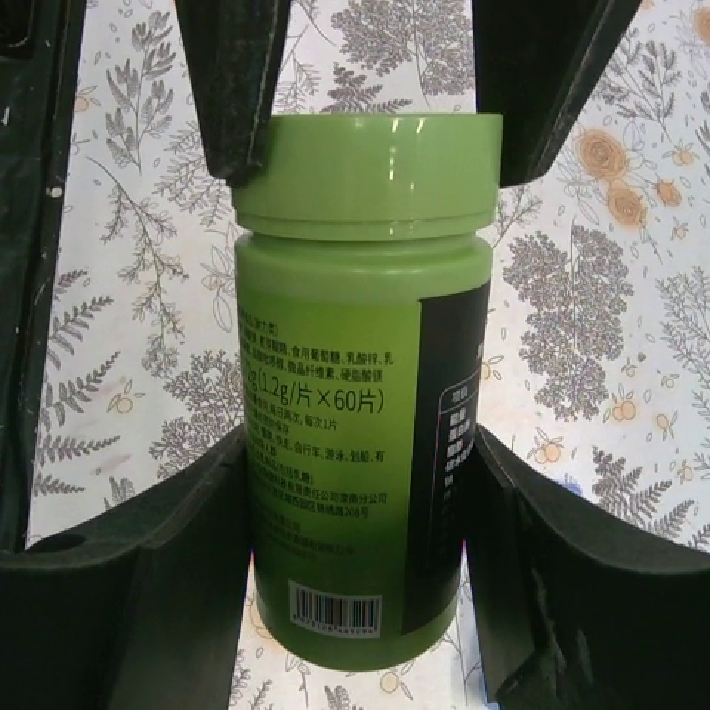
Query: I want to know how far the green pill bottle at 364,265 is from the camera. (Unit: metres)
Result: That's 0.090 metres.
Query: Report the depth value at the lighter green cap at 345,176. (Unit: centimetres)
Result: The camera is 8.6 centimetres from the lighter green cap at 345,176.
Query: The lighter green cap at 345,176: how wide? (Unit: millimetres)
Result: I'd estimate 18 millimetres.
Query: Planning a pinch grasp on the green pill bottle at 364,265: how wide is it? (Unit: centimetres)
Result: I'd estimate 4.4 centimetres.
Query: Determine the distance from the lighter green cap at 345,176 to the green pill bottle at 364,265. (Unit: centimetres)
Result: Straight line: 1.4 centimetres.
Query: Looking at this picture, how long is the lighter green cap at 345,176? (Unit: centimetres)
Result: Estimated 4.1 centimetres.
